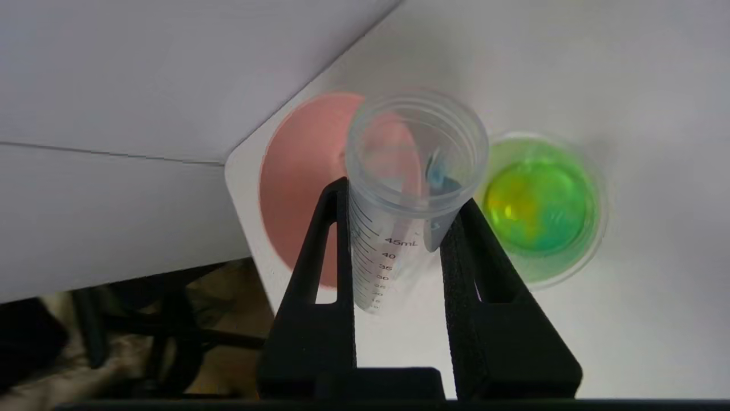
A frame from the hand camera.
depth from camera for the spot at pixel (448, 47)
[inches] Digits only. Answer: 12.4
Kindly provide the distance between the spot at pixel (560, 21) and the spot at pixel (329, 56). [inches] Digits only. Answer: 7.9
Judging by depth only, is the spot at pixel (720, 189) nearer to the viewer than the spot at pixel (257, 322)? Answer: Yes
The spot at pixel (329, 56) vs the spot at pixel (560, 21): is the first one nearer the camera? Answer: No
